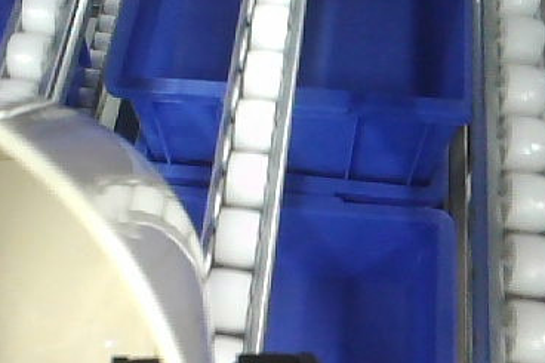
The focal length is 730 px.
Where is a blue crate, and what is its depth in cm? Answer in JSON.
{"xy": [384, 80], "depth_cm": 77.1}
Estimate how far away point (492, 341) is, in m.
0.357
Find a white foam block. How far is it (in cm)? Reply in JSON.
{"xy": [532, 255], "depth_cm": 37.2}
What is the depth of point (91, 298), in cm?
16.7
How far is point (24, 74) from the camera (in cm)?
44.8
